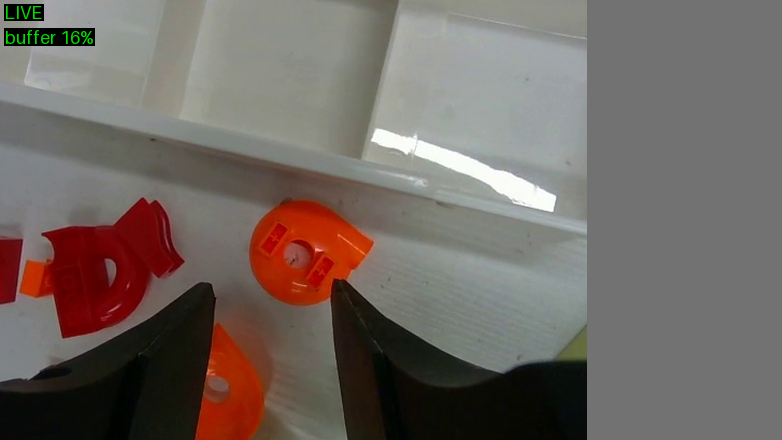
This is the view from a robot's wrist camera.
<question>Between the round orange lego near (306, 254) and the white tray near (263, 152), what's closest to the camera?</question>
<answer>The white tray</answer>
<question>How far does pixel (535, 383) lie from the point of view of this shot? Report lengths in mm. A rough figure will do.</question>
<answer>33 mm</answer>
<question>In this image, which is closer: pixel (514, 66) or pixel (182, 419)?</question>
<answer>Pixel (182, 419)</answer>
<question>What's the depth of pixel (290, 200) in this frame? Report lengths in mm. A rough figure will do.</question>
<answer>194 mm</answer>
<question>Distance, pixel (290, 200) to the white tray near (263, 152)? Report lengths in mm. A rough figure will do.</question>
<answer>63 mm</answer>
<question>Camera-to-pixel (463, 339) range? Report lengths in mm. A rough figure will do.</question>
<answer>187 mm</answer>
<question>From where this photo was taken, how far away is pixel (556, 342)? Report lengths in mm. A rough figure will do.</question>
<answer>183 mm</answer>
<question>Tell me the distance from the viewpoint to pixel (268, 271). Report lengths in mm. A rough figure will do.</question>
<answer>190 mm</answer>
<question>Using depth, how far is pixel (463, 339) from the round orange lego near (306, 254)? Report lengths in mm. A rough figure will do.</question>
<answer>79 mm</answer>
